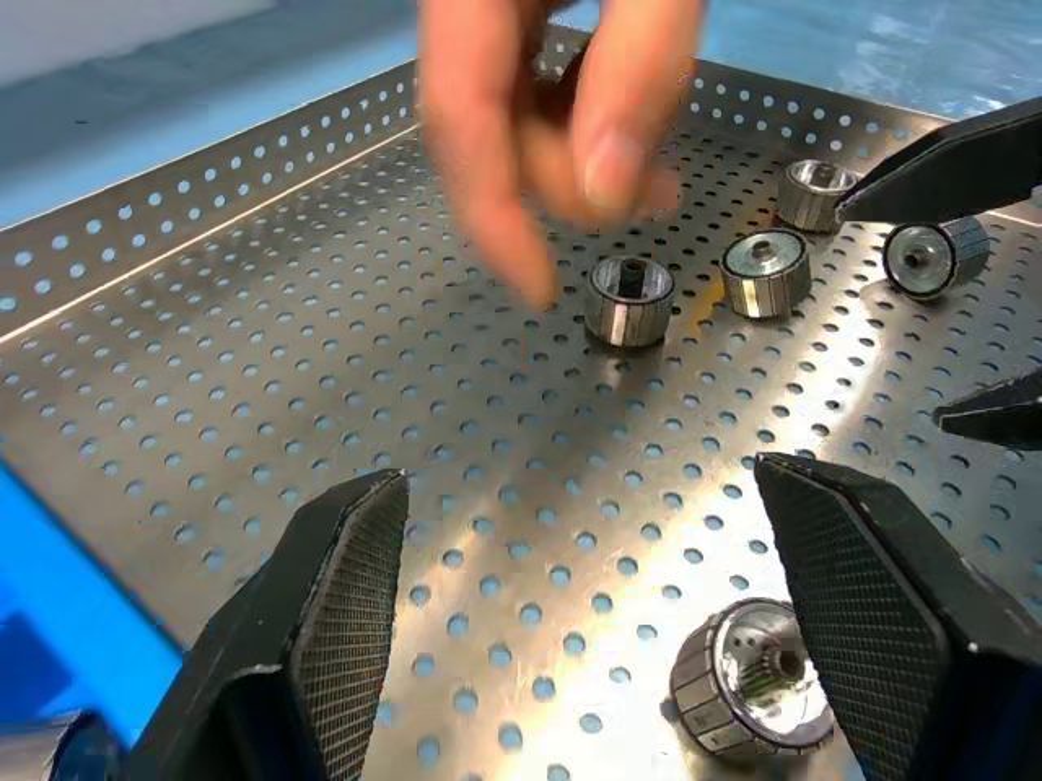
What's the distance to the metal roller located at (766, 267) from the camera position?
0.286 m
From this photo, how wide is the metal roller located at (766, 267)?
0.036 m
